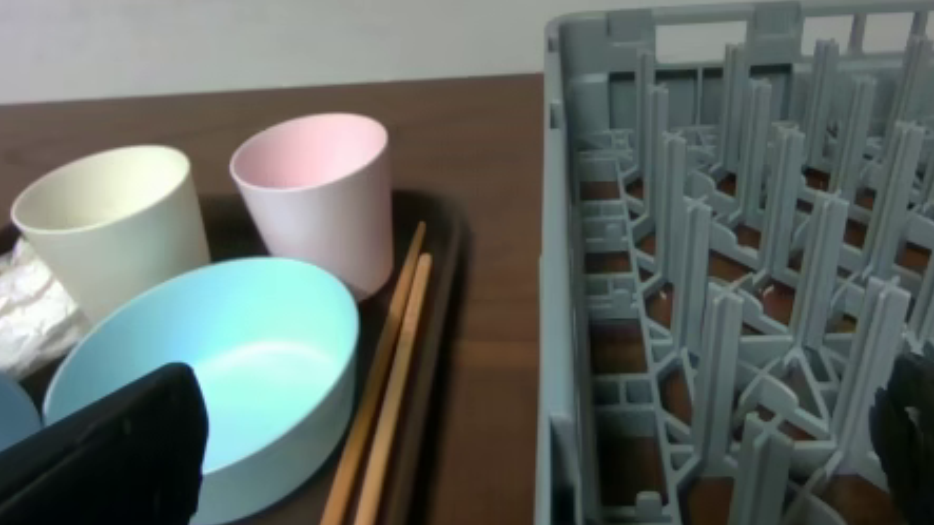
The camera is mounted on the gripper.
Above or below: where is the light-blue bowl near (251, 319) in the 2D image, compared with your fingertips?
above

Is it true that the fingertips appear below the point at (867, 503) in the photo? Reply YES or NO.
NO

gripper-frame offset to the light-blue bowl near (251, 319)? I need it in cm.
left: 14 centimetres, down: 13 centimetres, forward: 20 centimetres

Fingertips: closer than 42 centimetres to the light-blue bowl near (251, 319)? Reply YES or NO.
YES

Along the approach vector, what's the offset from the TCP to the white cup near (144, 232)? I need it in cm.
20 centimetres

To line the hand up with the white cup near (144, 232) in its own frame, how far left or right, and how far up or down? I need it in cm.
left: 18 centimetres, down: 8 centimetres

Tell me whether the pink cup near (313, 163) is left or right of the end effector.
left

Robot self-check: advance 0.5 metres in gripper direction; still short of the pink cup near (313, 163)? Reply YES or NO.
NO

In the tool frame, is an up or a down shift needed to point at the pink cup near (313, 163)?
down

